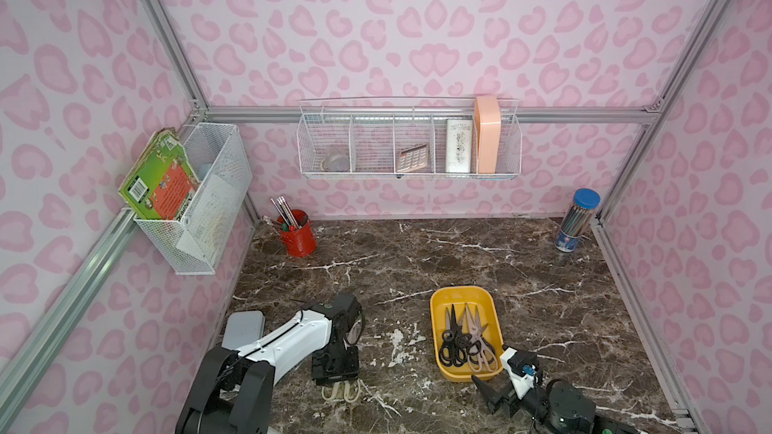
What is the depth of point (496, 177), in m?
0.961
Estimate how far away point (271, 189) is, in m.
1.185
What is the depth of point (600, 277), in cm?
107.5
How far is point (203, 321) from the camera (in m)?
0.997
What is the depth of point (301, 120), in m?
0.933
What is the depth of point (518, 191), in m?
1.200
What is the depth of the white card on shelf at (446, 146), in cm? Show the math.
Opposite edges: (446, 173), (447, 119)
Actual size ≈ 13.6 cm
Apparent size = √((447 − 446)² + (173 − 119)²) = 54 px
Focal length ≈ 360 px
Distance = focal length × actual size ÷ apparent size = 360 × 13.6 ÷ 54 = 90.7 cm
